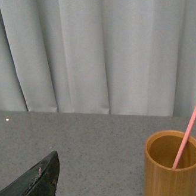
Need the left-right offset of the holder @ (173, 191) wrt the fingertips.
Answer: Right: 4.7 cm.
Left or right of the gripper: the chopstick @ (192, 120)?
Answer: Right.
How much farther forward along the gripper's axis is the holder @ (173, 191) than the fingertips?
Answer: 14.0 cm.
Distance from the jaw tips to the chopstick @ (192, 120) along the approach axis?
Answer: 21.2 cm.
